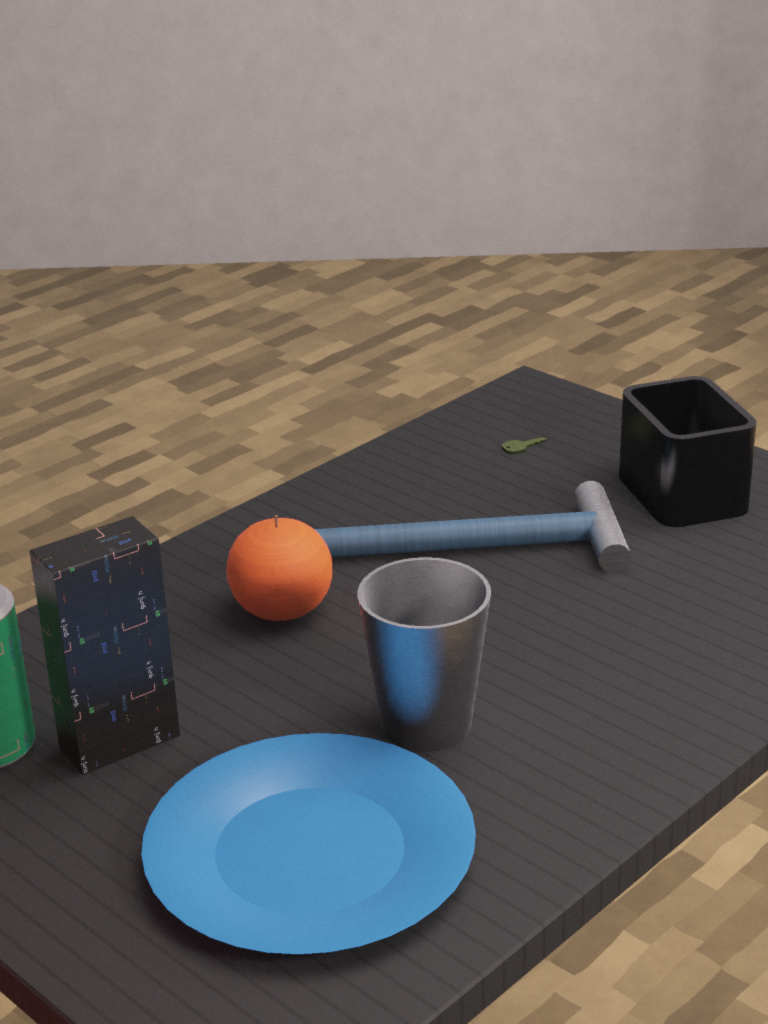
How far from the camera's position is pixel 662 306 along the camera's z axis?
3785mm

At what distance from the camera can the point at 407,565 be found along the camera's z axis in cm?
118.1

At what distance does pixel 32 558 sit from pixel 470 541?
1.388ft

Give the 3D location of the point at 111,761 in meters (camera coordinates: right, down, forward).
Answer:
(-0.191, 0.174, 1.167)

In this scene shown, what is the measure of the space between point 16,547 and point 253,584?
5.648 ft

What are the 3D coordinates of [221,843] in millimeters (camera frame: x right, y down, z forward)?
(-106, 216, 1085)

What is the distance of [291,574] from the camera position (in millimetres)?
1278

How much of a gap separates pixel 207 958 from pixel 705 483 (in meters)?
0.636

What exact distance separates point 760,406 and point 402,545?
6.817 ft

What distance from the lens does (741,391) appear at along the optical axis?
338.5cm

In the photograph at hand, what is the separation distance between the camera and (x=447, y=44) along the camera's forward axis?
384.6 cm

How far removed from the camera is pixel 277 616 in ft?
4.256

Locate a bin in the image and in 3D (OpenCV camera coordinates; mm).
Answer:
(690,462), at (258, -42, 1405)

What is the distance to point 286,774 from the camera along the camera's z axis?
1.139 metres

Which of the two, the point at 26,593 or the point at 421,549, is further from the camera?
the point at 26,593

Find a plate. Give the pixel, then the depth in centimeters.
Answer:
(308, 843), 108.3 centimeters

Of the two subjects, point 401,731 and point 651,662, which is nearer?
point 401,731

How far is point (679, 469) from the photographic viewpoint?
1406 millimetres

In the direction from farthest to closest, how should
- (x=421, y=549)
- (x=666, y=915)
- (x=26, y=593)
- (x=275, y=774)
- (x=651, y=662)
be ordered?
(x=26, y=593)
(x=666, y=915)
(x=421, y=549)
(x=651, y=662)
(x=275, y=774)
